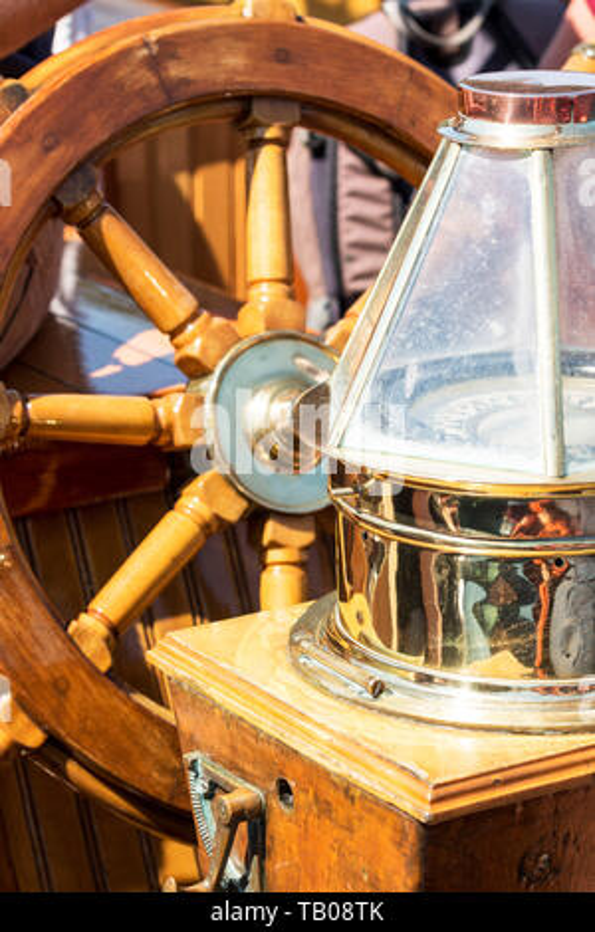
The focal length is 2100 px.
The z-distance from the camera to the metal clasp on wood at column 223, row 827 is 49.5 in.
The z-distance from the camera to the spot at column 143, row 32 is 61.0 in.
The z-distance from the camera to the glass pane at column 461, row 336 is 49.5 in.
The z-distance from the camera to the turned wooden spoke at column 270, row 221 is 65.2 in.
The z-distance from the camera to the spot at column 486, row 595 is 47.5 in.
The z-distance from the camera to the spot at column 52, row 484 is 70.0 in.
